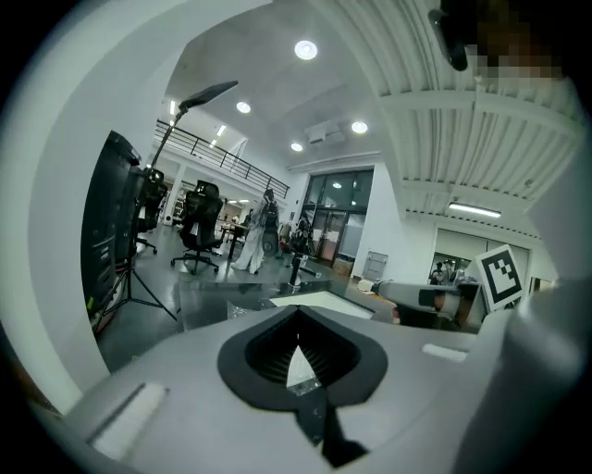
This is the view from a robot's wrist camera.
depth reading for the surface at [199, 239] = 1.46 m
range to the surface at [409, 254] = 3.28 m
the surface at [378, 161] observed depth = 4.23 m
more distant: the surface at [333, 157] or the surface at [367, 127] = the surface at [333, 157]
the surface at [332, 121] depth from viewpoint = 3.80 m
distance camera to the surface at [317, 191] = 6.21 m
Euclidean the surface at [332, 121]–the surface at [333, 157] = 1.55 m
